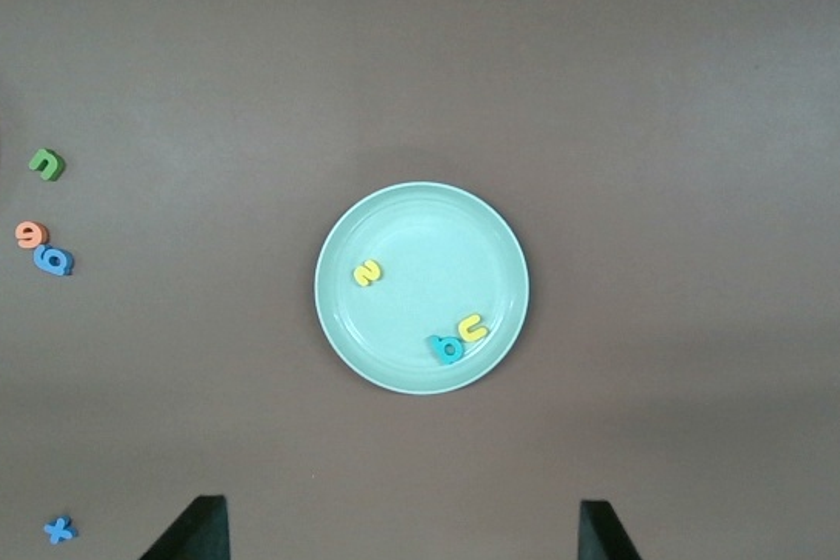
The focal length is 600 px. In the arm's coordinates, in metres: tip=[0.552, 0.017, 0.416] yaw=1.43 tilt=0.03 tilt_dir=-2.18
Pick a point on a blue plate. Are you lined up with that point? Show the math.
Blue plate: at (446, 254)
Going straight down, the gripper lands at: (445, 314)
Gap right in the picture ≈ 0.003 m
Gap up in the picture ≈ 0.058 m
Picture right, in the arm's axes = (cos(yaw), sin(yaw)) = (cos(1.43), sin(1.43)) = (0.140, 0.990)
Picture up, in the arm's axes = (-sin(yaw), cos(yaw)) = (-0.990, 0.140)
Move = gap right × picture right + gap up × picture up = 0.003 × (0.140, 0.990) + 0.058 × (-0.990, 0.140) = (-0.057, 0.011) m
New position = tip + move = (0.552, 0.017) + (-0.057, 0.011) = (0.495, 0.028) m
Distance to move = √((-0.057)² + 0.011²) = 0.058 m
Lined up (within 0.02 m)? 0.058 ≥ 0.02, so no
